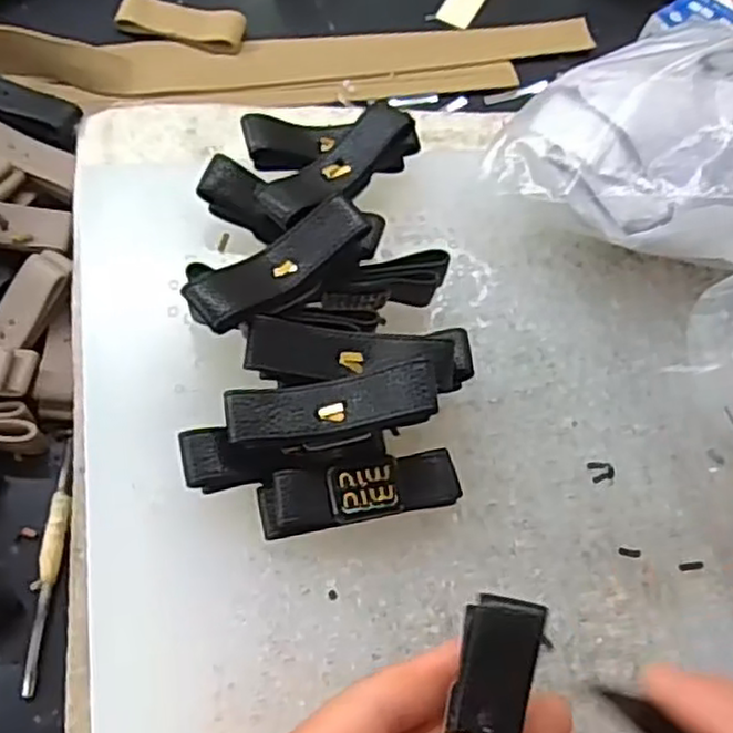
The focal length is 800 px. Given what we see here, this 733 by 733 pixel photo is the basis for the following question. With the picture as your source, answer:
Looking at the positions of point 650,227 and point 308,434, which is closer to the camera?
point 308,434

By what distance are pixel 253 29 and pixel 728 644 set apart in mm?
347

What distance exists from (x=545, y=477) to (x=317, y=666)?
0.10 metres

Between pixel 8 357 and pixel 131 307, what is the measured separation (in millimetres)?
51

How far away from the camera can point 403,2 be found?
42.5 cm

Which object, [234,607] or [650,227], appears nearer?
[234,607]

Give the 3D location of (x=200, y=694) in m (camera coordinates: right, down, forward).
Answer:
(-0.049, 0.098, 0.235)

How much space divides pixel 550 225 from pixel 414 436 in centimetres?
10.8

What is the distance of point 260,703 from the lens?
0.774ft

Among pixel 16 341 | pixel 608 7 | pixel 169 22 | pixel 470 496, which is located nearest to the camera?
pixel 470 496

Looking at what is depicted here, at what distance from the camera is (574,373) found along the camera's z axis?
29.4 cm

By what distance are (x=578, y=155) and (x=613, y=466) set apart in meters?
0.11

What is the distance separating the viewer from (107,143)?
1.096 ft

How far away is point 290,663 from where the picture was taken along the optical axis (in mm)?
242

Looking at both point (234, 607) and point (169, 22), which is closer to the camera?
point (234, 607)

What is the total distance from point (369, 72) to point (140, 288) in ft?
0.60

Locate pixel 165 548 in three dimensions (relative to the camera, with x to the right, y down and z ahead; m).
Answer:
(-0.063, 0.058, 0.249)

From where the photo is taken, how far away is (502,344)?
11.64 inches

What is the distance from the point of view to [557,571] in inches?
10.40

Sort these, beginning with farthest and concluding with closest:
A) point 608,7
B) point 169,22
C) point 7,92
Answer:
point 608,7 → point 169,22 → point 7,92

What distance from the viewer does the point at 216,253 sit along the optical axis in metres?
0.29

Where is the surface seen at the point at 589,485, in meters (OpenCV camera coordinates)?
(0.078, 0.042, 0.278)

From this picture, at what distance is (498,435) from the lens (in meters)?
0.28
